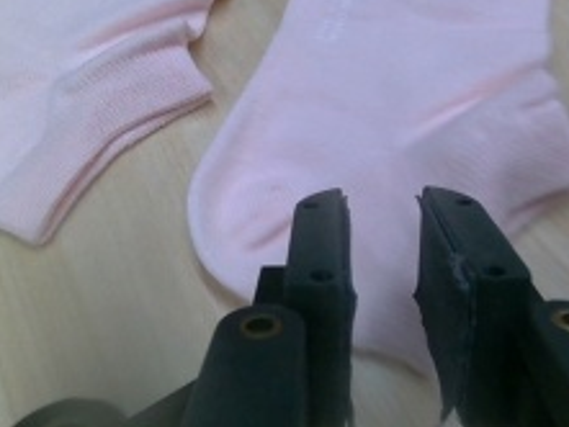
What is the distance between the camera and the point at (485,117)? Report lengths in inches. Answer: 5.9
Let me know whether the point at (325,315) is farther from the camera than 6.8 in. True or false? Answer: false
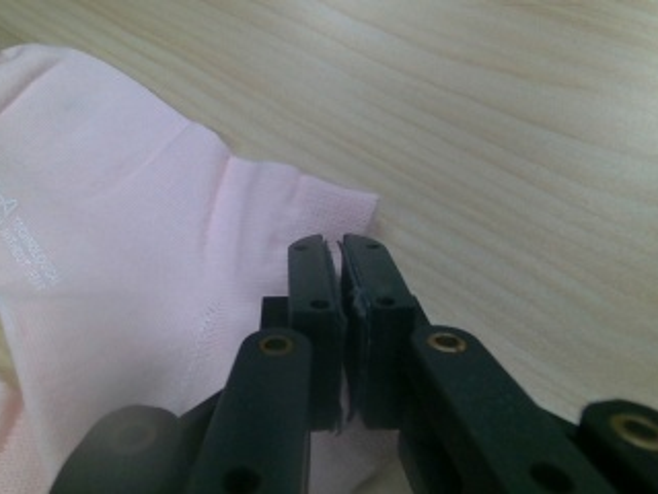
What is the distance between the camera and the point at (144,330)? Report lengths in inches. Answer: 3.6
Let me know whether the point at (272,153) is farther from the camera than 10 in. True or false? Answer: false
